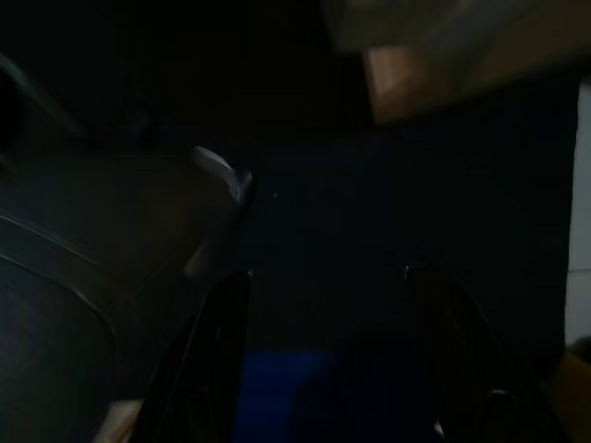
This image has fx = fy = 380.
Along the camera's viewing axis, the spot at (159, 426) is 63 mm out.
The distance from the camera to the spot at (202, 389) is 67 mm.
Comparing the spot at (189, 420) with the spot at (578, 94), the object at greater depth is the spot at (578, 94).
